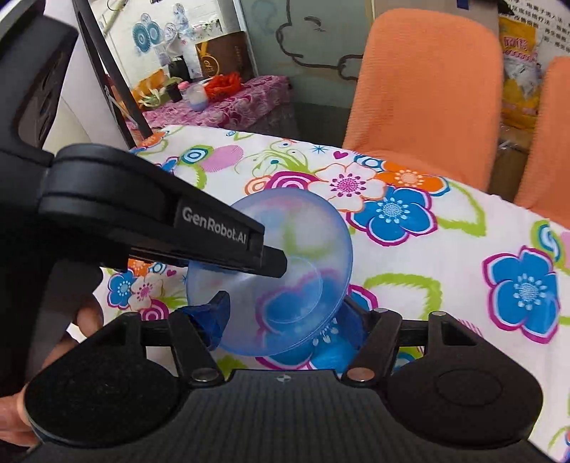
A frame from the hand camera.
the spot at <478, 150>-the spot at <429, 149> closer to camera: The spot at <478, 150>
depth to the spot at <457, 246>: 18.4 cm
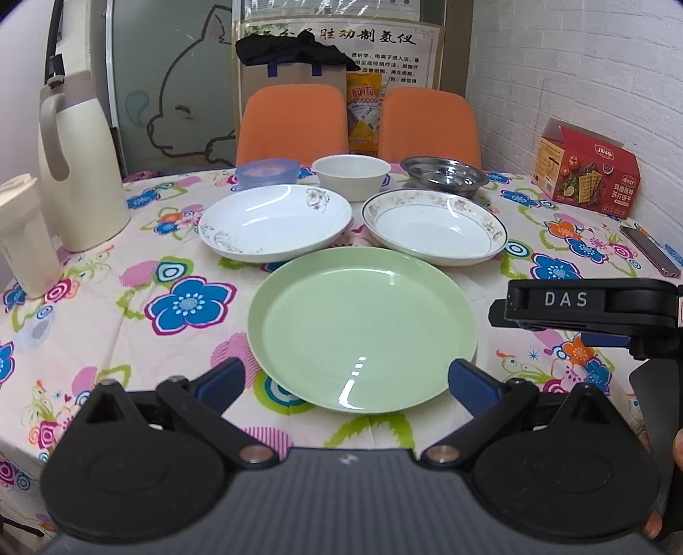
the spot at <371, 349>-the spot at <521, 118> closer to camera: The spot at <371, 349>
depth to the spot at <504, 241>: 33.1 cm
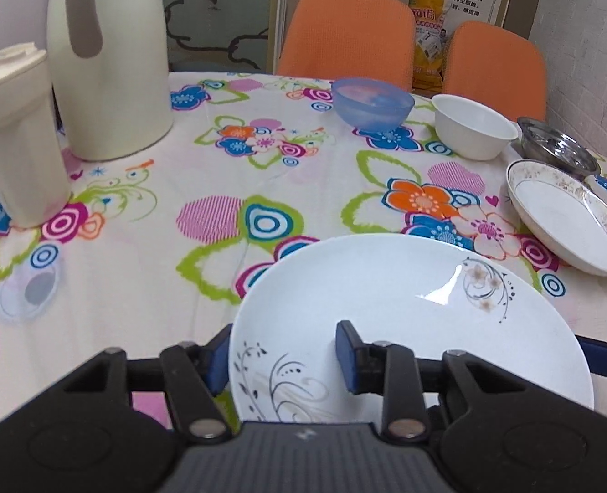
the spot at <352, 171>-the spot at <413, 143> closer to camera: The spot at <352, 171>
depth to the spot at <60, 157>: 23.7 cm
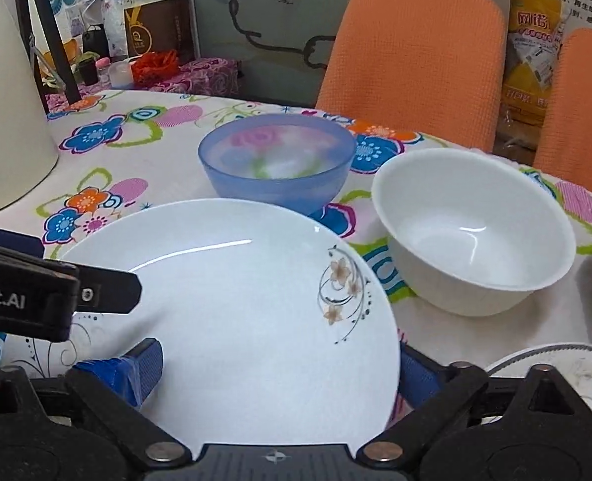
the spot at <315, 234>-the spot at <206, 372> closer to camera: The spot at <206, 372>
depth to the spot at <85, 260>: 18.4 cm
